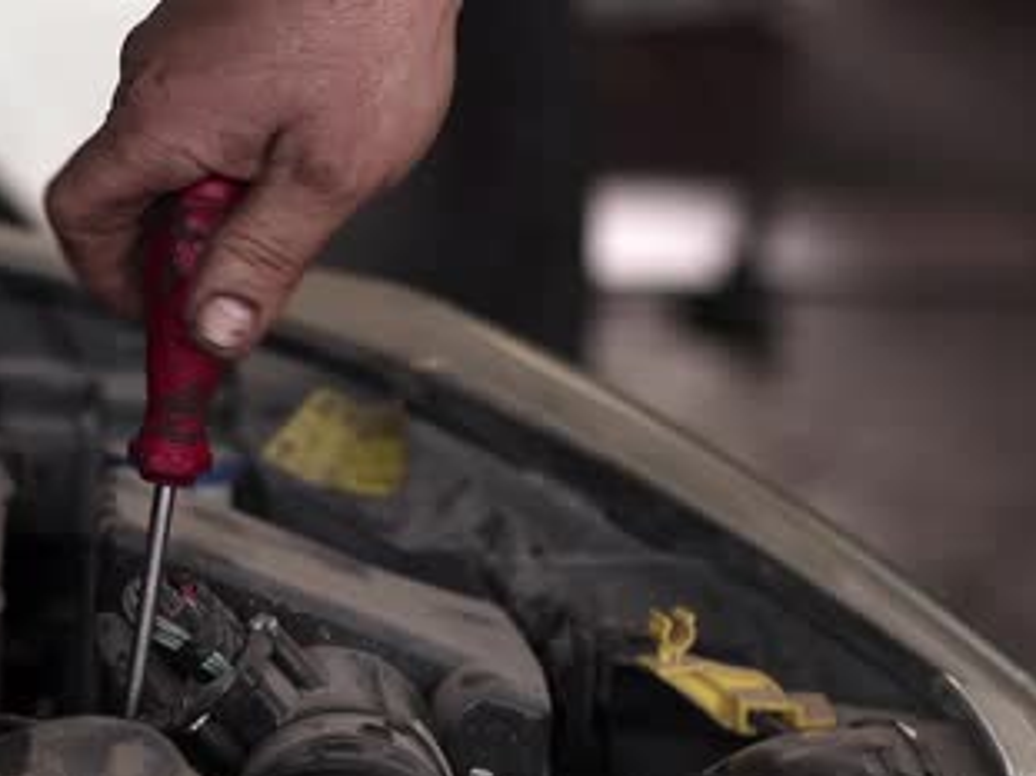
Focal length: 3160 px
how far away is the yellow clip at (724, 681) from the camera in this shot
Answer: 44.4 in
